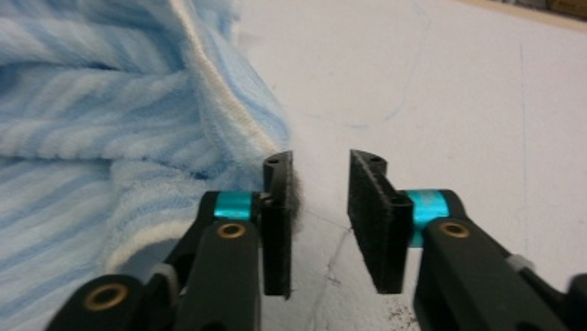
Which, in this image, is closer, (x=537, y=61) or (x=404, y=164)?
(x=404, y=164)

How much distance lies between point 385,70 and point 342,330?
0.165 m

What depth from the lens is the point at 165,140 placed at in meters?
0.138

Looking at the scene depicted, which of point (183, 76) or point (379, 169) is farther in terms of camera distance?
point (183, 76)

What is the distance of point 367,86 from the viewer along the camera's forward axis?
0.205 metres

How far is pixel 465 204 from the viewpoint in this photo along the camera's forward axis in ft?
0.506

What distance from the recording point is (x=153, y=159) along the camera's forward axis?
133mm

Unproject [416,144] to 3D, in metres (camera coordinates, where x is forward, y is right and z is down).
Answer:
(0.177, 0.067, -0.011)

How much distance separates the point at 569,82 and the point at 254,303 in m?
0.271

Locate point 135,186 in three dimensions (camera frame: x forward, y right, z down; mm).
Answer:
(120, -59, 8)

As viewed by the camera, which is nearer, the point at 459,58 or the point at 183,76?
the point at 183,76

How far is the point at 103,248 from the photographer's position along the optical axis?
10.5 centimetres

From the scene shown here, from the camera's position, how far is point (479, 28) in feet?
0.855

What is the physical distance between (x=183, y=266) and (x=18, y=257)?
95 mm

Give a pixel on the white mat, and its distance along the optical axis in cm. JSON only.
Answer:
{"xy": [455, 86], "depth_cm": 21.1}

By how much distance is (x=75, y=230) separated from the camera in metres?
0.111

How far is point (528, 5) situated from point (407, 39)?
2048mm

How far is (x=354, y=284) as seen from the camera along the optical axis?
127 millimetres
